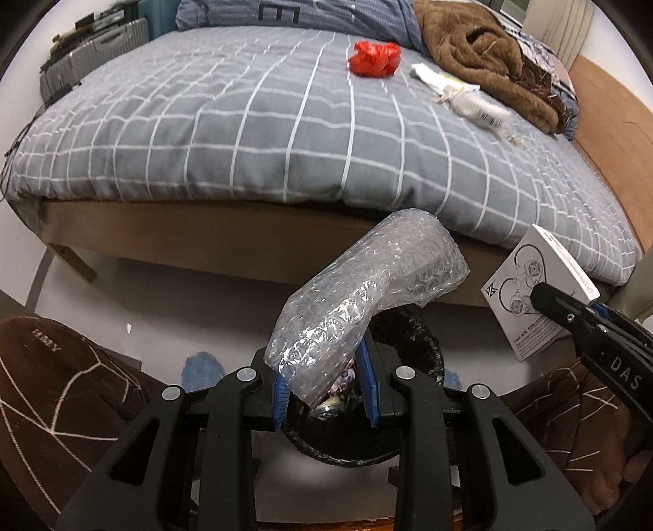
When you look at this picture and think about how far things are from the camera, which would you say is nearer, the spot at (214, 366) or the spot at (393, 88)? the spot at (393, 88)
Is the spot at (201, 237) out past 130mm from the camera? yes
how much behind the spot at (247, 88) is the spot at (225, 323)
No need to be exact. 398mm
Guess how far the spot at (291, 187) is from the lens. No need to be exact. 203mm
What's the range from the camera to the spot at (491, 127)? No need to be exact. 245mm
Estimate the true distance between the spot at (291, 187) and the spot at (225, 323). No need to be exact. 499mm
